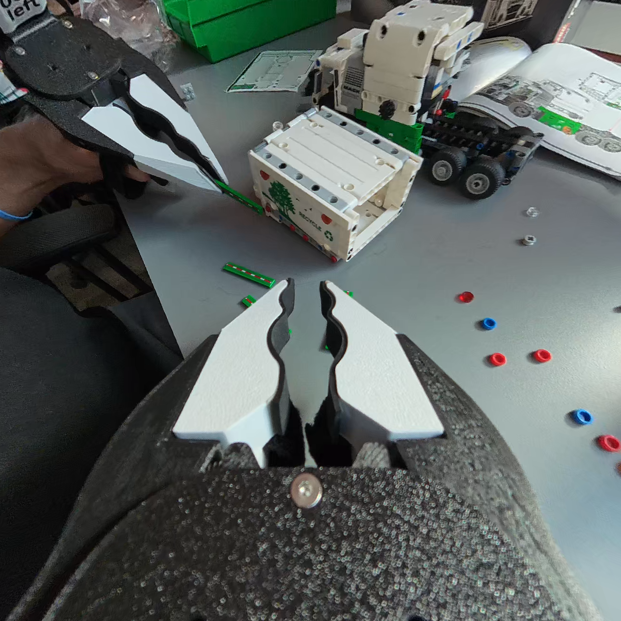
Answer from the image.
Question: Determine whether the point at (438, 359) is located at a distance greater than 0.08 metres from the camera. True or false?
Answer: true

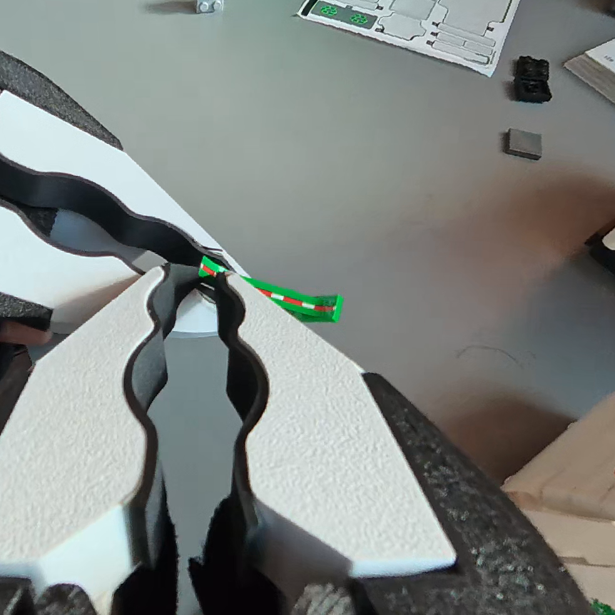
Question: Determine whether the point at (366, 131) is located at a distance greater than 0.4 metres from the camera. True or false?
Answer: false

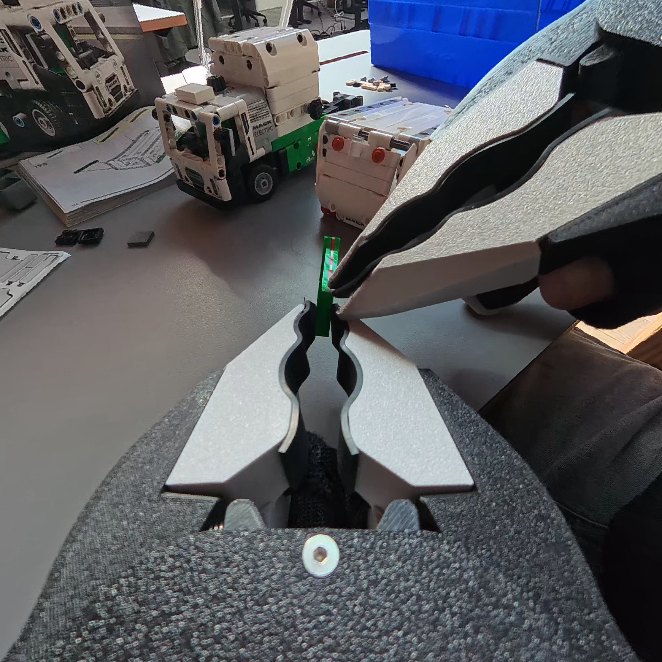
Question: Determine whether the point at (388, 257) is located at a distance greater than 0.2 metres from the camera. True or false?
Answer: false

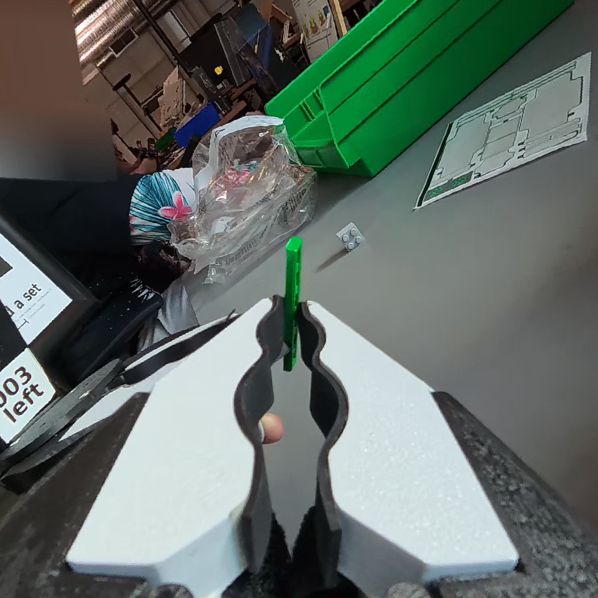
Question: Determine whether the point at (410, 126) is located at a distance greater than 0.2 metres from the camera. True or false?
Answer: true

